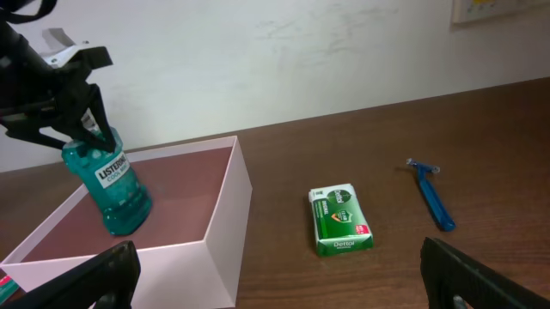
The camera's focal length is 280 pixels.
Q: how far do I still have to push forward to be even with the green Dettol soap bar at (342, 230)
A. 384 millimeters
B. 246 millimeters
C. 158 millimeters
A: C
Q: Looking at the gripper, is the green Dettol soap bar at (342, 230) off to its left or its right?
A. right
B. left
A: A
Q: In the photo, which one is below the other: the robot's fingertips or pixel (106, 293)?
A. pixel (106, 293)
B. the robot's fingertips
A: A
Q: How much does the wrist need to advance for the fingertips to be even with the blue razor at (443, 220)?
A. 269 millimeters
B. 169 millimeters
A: B
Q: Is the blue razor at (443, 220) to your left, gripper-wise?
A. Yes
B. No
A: B
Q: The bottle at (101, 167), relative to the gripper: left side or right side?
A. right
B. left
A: B
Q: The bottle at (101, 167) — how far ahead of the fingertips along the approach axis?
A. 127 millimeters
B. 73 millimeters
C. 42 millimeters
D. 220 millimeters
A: D
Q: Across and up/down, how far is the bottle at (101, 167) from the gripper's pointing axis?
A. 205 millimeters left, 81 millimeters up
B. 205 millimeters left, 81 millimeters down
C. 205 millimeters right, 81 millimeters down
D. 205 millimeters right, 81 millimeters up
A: B
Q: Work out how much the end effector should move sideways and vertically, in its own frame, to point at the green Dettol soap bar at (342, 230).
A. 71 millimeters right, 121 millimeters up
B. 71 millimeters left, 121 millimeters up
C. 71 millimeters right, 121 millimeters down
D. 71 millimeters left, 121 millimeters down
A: C
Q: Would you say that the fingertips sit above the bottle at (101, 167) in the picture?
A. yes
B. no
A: B
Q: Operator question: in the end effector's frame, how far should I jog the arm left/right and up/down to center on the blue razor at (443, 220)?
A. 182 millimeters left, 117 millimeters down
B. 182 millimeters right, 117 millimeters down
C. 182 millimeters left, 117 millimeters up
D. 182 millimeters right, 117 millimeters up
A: B
